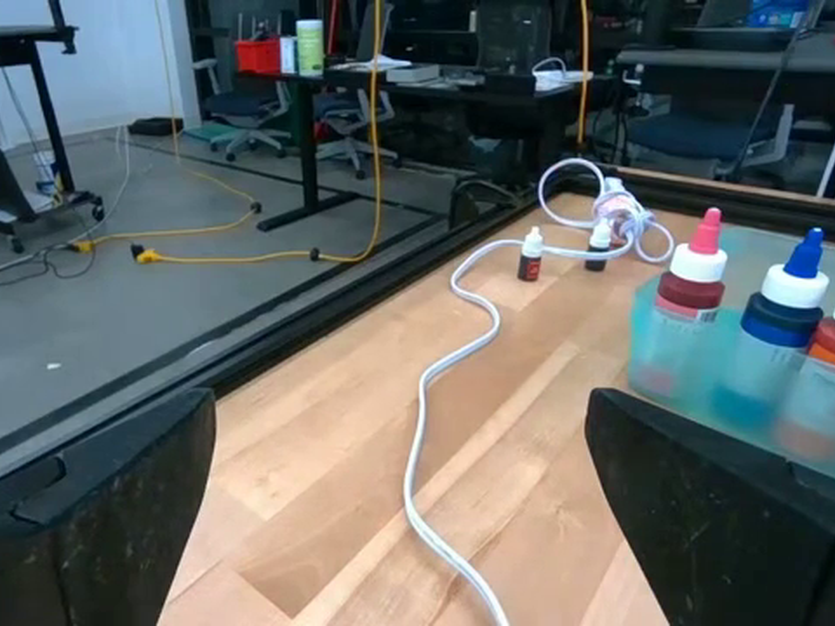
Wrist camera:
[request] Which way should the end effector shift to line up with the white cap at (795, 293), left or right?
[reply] right
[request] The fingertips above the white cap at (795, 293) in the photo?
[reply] no
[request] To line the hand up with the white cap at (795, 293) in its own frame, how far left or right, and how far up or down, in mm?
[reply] 226 right / 33 down
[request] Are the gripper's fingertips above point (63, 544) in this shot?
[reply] yes
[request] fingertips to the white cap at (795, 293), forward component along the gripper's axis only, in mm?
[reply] 191
